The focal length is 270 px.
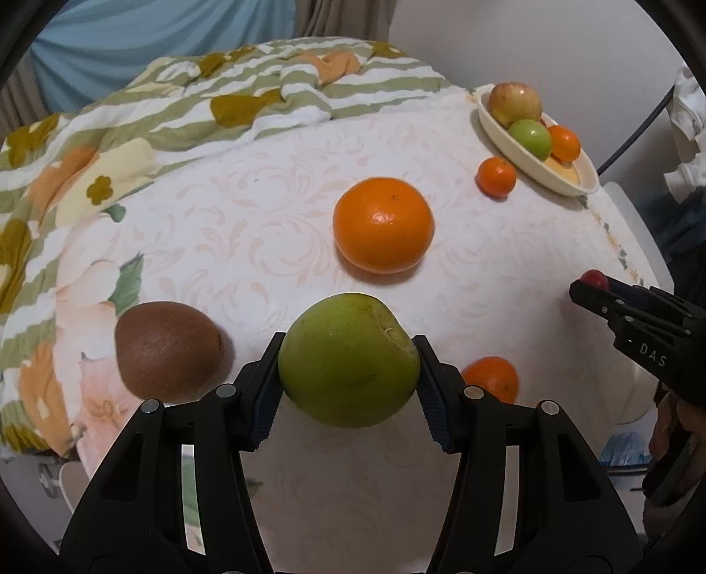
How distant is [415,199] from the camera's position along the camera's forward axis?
141 mm

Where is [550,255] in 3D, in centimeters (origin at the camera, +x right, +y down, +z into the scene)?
(18.0, -1.4, 19.9)

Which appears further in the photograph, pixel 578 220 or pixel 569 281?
pixel 578 220

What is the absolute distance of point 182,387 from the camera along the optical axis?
10.2 centimetres

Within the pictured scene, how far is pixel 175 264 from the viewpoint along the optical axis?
0.15m

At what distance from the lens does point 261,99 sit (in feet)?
1.67

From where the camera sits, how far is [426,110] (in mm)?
279

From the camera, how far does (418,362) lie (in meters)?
0.09

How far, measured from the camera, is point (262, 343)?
0.462 feet

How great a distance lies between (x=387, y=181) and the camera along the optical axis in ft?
0.47

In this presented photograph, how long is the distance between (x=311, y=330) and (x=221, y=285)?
0.10 metres

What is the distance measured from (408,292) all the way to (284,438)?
11.2 centimetres

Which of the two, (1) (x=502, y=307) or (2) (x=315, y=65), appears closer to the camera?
(1) (x=502, y=307)

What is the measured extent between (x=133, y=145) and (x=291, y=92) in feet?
1.21

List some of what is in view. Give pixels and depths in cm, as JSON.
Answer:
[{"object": "whole brown kiwi", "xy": [168, 351], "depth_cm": 9.9}, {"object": "green fruit", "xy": [349, 360], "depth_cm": 7.7}]

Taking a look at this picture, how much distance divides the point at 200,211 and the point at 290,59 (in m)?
0.75

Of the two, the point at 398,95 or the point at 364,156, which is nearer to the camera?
the point at 364,156

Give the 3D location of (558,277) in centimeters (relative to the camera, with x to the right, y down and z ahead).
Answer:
(18.1, 0.6, 18.9)
